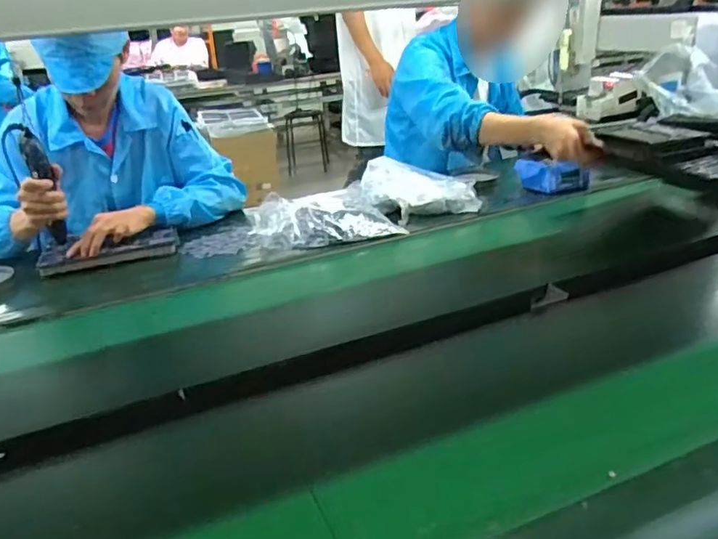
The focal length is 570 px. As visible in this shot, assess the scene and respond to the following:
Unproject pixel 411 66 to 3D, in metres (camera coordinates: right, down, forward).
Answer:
(0.126, -0.497, 1.408)

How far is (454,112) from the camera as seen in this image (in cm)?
125.3

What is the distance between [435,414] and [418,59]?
840 millimetres

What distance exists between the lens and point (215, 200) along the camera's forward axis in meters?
1.194

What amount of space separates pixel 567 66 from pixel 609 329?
1085 mm

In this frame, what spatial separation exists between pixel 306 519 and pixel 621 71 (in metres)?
1.810

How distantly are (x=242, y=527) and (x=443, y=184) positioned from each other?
2.681ft

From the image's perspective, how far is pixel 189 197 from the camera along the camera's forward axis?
1146 mm

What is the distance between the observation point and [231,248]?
1.072 m

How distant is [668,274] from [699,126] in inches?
18.00

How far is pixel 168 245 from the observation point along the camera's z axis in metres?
1.075

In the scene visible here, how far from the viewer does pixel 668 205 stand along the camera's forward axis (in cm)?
117.4

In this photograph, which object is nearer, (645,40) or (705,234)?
(705,234)

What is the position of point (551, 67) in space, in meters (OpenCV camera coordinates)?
(0.679, -0.715, 2.074)

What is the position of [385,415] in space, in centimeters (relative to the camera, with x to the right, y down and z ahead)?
(5.2, 29.0, 113.6)

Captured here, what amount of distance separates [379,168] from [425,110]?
9.36 inches

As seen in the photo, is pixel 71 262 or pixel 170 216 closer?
pixel 71 262

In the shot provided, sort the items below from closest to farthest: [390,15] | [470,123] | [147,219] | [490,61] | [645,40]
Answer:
1. [147,219]
2. [470,123]
3. [490,61]
4. [645,40]
5. [390,15]

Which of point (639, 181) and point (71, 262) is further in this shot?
point (639, 181)

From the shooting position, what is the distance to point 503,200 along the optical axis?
1845 mm

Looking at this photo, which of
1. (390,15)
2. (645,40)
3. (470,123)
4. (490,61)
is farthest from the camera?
(390,15)

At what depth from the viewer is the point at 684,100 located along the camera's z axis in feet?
5.128

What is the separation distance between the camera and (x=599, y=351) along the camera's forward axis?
52.33 inches
